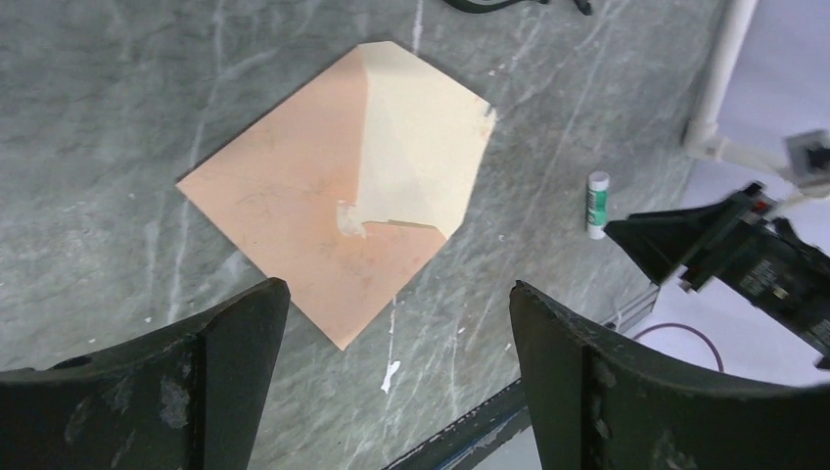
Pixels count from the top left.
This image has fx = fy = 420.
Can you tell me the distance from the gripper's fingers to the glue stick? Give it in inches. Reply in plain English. Distance from the claw tips to the glue stick is estimated at 14.1 inches.
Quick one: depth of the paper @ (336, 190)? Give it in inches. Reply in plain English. The camera's distance to the paper @ (336, 190) comes out to 9.6 inches.
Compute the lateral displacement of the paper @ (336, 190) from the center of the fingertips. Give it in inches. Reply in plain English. The arm's lateral step to align the jaws with the paper @ (336, 190) is 1.6 inches to the left.
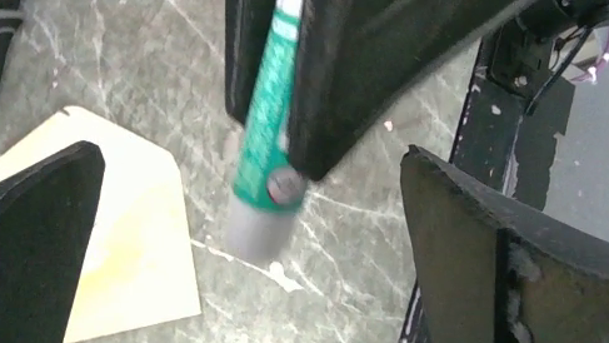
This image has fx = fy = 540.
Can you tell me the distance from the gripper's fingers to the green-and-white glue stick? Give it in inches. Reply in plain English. Distance from the claw tips to the green-and-white glue stick is estimated at 0.9 inches.
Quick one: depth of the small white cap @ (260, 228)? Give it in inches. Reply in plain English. The camera's distance to the small white cap @ (260, 228) comes out to 5.2 inches.
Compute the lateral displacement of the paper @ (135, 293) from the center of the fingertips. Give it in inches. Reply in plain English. The arm's lateral step to align the jaws with the paper @ (135, 293) is 4.0 inches to the left.
